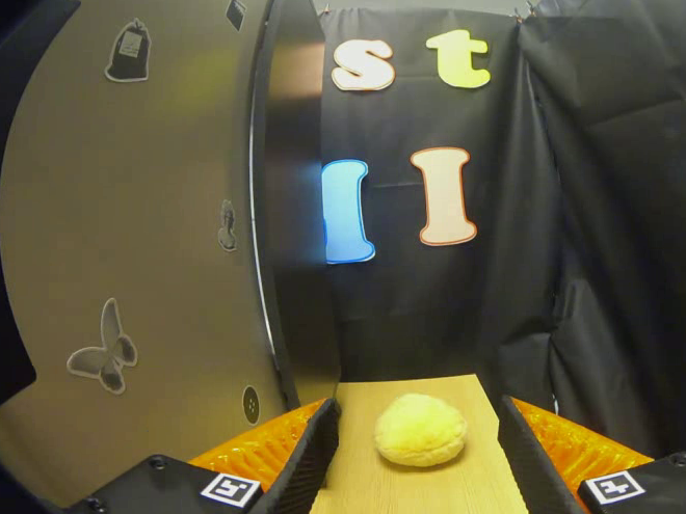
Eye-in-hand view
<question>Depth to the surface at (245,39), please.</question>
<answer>256 millimeters</answer>
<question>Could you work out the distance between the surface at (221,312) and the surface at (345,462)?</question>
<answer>379 millimeters</answer>
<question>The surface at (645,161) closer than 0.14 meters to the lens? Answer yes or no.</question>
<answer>no</answer>
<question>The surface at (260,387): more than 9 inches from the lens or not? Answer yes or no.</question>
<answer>yes</answer>
